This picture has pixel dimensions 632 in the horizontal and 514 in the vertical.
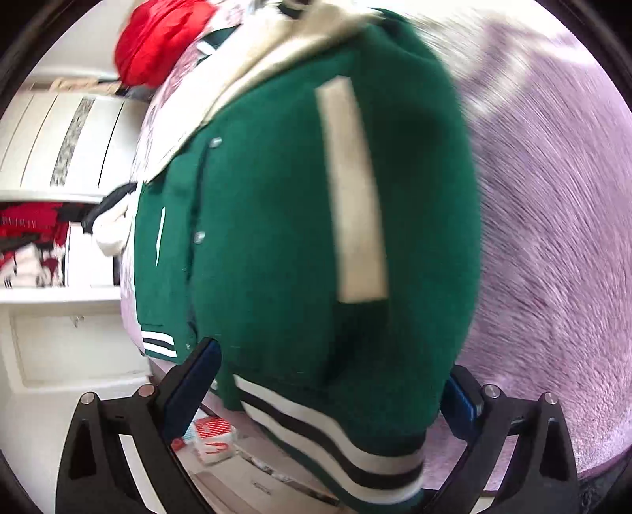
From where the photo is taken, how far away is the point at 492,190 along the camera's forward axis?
9.3 centimetres

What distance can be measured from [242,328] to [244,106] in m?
0.207

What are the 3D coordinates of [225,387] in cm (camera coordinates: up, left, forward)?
(-10.6, 8.3, 19.2)

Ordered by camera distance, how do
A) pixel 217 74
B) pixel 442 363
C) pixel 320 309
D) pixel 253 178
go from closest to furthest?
pixel 442 363 → pixel 320 309 → pixel 253 178 → pixel 217 74

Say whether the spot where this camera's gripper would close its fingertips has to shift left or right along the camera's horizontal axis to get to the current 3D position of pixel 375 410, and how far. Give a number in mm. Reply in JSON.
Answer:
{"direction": "right", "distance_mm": 27}

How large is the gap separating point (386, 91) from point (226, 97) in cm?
22.2

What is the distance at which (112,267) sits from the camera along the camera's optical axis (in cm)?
127.8

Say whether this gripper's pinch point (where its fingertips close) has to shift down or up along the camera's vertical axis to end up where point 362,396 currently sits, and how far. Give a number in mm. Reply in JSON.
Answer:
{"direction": "down", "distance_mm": 26}

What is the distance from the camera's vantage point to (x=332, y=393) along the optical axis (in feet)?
0.389

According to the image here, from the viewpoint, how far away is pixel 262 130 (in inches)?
6.67

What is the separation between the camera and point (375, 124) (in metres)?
0.099

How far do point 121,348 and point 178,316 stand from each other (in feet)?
8.925

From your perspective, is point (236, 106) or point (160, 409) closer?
point (160, 409)

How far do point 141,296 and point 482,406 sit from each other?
0.495 metres

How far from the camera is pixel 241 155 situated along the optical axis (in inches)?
7.25

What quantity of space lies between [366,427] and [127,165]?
2.039 meters

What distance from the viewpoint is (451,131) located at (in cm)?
7.8

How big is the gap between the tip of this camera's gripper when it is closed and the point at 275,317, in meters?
0.034

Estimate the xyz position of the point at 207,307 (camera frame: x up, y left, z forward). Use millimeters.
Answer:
(-33, 98, 201)

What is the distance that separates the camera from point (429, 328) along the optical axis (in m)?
0.087

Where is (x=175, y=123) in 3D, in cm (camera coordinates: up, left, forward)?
(24.8, 24.1, 30.6)

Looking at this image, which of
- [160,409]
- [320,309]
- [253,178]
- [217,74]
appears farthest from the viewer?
[217,74]

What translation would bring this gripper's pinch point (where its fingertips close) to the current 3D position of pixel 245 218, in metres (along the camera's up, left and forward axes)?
(0.073, 0.054, 0.043)

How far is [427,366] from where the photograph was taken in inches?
3.37

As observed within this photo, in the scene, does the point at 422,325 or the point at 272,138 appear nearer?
the point at 422,325

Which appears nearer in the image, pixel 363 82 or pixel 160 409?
pixel 160 409

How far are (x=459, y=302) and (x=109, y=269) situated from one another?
195.9cm
